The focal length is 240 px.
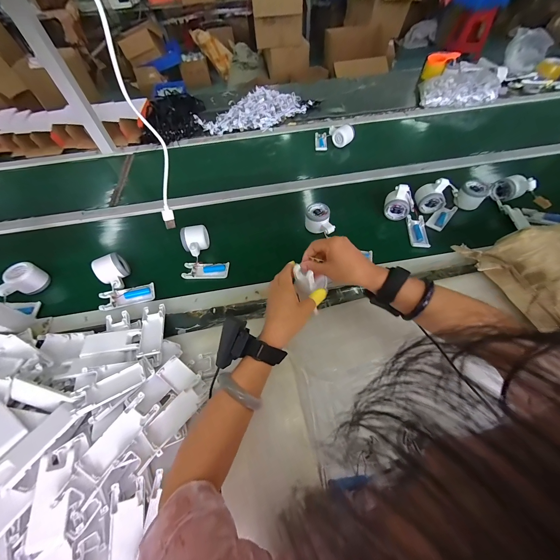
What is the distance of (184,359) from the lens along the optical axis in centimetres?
42.7

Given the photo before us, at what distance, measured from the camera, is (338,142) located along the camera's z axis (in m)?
0.804

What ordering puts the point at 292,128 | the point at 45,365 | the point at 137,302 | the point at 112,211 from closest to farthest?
the point at 45,365 < the point at 137,302 < the point at 112,211 < the point at 292,128

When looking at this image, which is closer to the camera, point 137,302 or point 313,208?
point 137,302

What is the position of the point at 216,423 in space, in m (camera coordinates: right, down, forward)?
(-0.085, 0.191, 0.318)

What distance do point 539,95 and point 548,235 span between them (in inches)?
42.36

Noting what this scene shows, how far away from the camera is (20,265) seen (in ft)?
1.716

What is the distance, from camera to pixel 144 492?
328 millimetres

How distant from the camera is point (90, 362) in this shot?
41.2cm

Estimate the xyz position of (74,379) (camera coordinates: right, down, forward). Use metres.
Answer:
(-0.350, 0.170, 0.408)

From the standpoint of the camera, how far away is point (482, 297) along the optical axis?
48.4 cm

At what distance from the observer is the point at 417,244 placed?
0.563 metres

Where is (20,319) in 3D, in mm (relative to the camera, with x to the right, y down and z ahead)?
(-505, 77, 466)

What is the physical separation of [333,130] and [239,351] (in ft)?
2.635

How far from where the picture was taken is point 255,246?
0.880 meters

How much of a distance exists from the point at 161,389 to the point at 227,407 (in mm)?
144

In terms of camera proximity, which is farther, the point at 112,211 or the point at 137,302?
the point at 112,211

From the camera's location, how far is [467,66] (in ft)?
3.458

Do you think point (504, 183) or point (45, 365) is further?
point (504, 183)

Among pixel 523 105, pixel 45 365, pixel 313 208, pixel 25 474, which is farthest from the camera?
pixel 523 105

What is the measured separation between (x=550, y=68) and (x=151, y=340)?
1.701 metres

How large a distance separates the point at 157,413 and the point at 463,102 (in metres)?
1.336

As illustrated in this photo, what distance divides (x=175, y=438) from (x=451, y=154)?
144.5cm
